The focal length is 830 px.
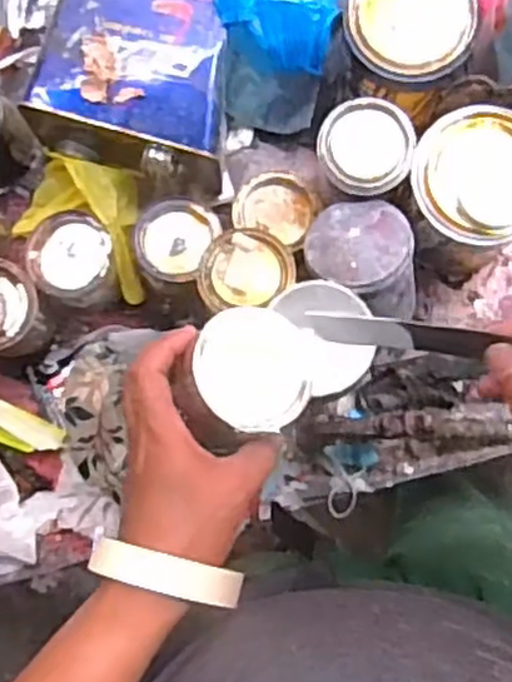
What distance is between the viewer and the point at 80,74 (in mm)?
646

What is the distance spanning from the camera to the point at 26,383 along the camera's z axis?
73.8cm

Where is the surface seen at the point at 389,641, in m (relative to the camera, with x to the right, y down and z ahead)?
(0.061, 0.136, 0.383)

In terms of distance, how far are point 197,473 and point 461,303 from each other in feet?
1.223

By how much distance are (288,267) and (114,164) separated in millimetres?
189

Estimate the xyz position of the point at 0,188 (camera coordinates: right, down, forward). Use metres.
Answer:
(-0.233, -0.141, 0.756)

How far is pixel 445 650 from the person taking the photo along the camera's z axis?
1.239ft

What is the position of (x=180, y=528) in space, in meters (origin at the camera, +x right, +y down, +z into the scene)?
(-0.040, 0.099, 0.449)

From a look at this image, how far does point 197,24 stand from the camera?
2.108 ft

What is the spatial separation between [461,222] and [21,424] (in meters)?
0.401

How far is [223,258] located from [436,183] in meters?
0.169

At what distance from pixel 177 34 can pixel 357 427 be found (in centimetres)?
33.5

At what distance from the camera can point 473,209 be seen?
61.2cm

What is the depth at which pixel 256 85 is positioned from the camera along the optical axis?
750 mm

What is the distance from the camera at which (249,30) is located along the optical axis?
639 mm

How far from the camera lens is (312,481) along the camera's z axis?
0.718 meters

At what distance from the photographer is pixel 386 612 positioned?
42.1 centimetres
